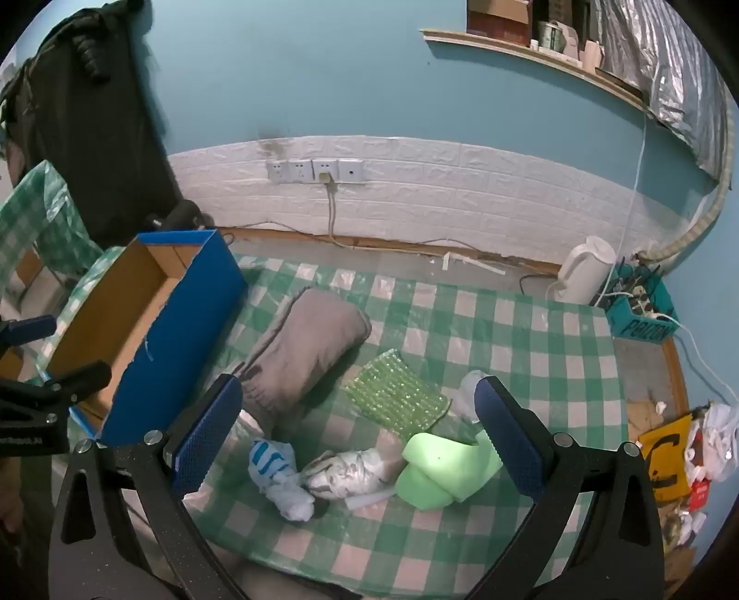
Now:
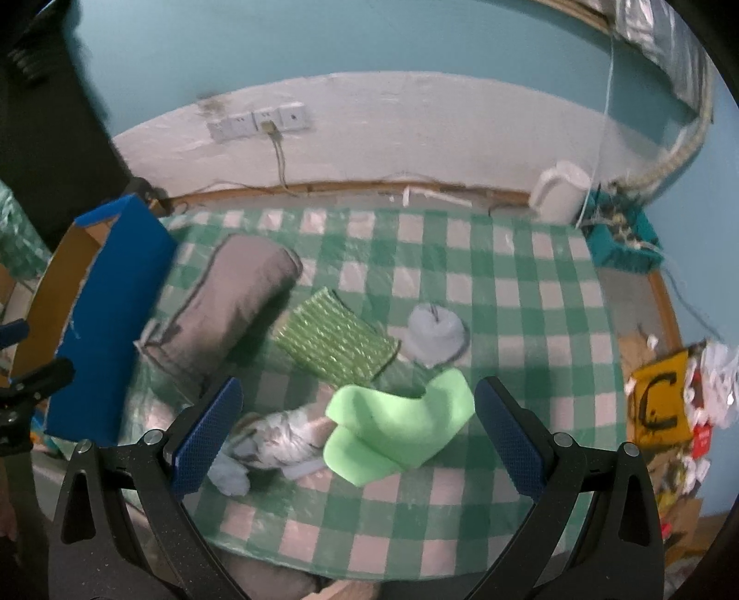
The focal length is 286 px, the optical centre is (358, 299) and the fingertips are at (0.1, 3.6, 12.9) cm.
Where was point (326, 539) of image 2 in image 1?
[376, 560]
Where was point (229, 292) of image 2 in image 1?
[308, 343]
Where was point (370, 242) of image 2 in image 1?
[431, 312]
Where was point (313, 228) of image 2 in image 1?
[383, 293]
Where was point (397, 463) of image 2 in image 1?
[452, 496]
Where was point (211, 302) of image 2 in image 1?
[290, 349]
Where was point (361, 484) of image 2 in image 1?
[412, 515]
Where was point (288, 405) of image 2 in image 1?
[353, 445]
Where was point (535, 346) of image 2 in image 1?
[558, 409]
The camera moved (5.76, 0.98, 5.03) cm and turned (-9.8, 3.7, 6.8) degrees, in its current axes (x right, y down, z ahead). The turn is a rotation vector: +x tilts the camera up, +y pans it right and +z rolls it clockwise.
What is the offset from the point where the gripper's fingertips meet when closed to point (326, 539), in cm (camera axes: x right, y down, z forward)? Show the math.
Match in image 1: (376, 560)
Lens distortion: too large to triangulate
Depth by eye: about 17.5 cm
Right of the camera: about -2.7 cm
Down from the camera: about 20.2 cm
Offset = (right, down, depth) - fingertips = (-2.7, 20.2, 17.5) - (0.1, 3.6, 12.9) = (-2.8, 16.6, 4.6) cm
Is that point where the fingertips would close? no
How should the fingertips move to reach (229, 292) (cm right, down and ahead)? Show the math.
Match in image 1: (308, 343)
Lens distortion: too large to triangulate
Depth by eye: about 27.0 cm
Right of the camera: about -13.1 cm
Down from the camera: about -0.6 cm
Offset = (right, down, depth) - fingertips = (-13.1, -0.6, 27.0) - (0.1, 3.6, 12.9) = (-13.2, -4.2, 14.1) cm
Is that point where the fingertips would close? no
